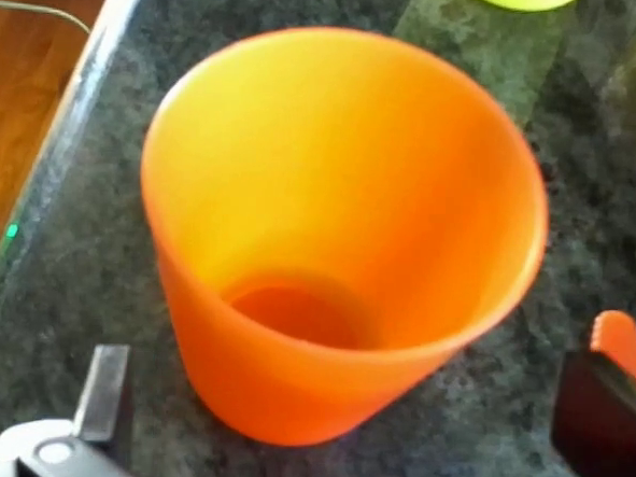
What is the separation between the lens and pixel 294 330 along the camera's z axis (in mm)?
226

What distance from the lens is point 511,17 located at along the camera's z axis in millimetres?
314

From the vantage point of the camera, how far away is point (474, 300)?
16.7cm

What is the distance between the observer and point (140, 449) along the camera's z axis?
20.2 cm

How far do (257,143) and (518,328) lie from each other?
0.104 m

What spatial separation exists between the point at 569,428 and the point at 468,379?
0.069m

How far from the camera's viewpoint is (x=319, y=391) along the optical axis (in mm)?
153

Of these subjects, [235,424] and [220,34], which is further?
[220,34]

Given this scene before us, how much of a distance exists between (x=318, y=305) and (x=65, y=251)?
77mm

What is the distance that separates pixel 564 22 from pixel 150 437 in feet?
0.719

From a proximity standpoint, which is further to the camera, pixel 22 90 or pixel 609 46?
pixel 22 90

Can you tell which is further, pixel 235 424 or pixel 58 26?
pixel 58 26

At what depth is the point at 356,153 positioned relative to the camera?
7.57 inches

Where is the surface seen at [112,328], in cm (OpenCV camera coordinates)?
(-5.8, 2.6, 21.8)

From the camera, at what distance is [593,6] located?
324 millimetres

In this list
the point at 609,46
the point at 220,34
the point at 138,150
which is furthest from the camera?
the point at 609,46

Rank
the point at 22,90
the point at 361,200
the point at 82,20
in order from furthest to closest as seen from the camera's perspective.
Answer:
the point at 82,20, the point at 22,90, the point at 361,200

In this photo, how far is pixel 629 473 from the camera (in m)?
0.141

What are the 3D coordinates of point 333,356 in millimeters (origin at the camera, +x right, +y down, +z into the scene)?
(2, 20, 132)

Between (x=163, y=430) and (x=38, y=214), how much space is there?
0.079m

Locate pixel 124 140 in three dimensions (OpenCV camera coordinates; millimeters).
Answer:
(-63, -32, 254)

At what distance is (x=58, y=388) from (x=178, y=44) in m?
0.133

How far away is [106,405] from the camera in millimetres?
126
